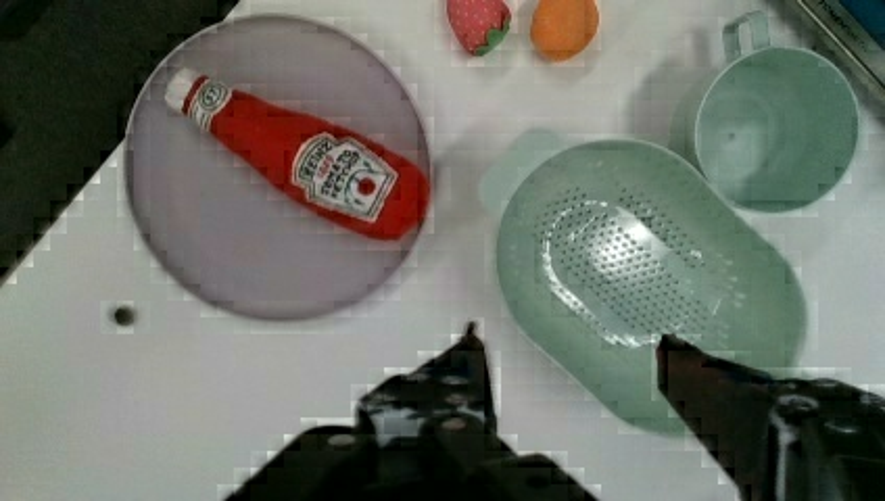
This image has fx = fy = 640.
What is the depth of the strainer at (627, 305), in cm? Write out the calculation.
True size ≈ 17.9 cm
Opposite edges: (565, 368), (729, 204)
Apparent size = sqrt((729 - 565)^2 + (368 - 204)^2) = 232 px
Distance = focal length * true size / apparent size = 640 * 17.9 / 232 = 49.4 cm
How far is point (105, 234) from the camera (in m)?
0.556
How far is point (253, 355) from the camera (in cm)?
55.5
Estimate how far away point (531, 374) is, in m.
0.560
